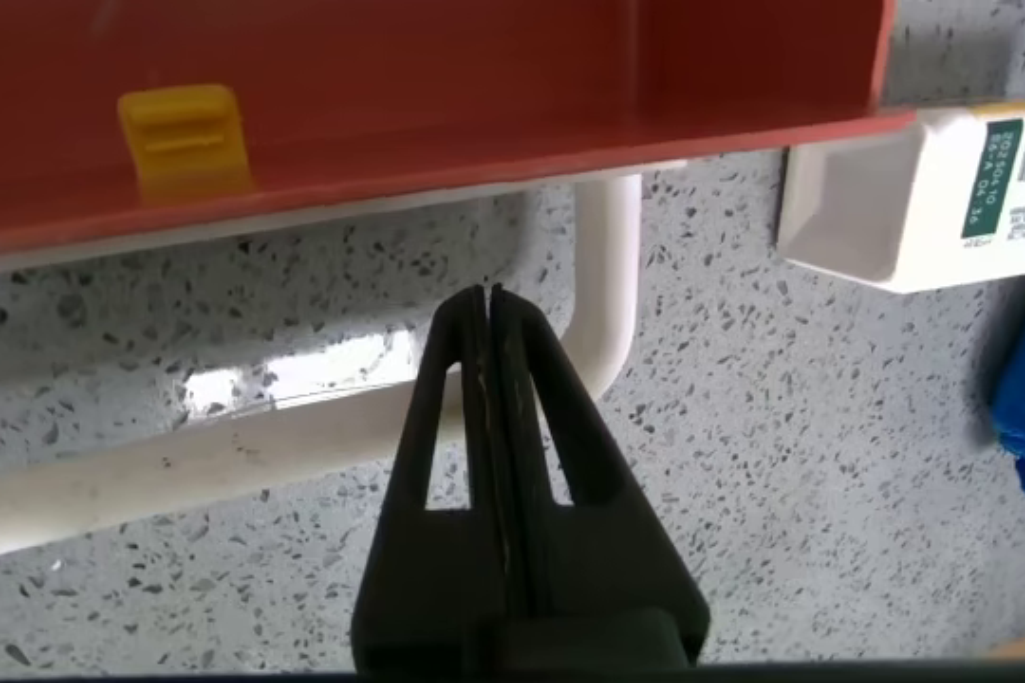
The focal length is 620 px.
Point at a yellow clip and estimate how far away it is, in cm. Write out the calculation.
Position in the image: (181, 137)
Edge pixels: (132, 152), (243, 134)
Apparent size = sqrt((243 - 132)**2 + (152 - 134)**2) = 112 px
Actual size ~ 1.7 cm
Distance = focal length * actual size / apparent size = 620 * 1.7 / 112 = 9.4 cm
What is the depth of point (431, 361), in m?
0.113
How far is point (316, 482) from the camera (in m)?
0.157
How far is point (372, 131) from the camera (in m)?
0.130
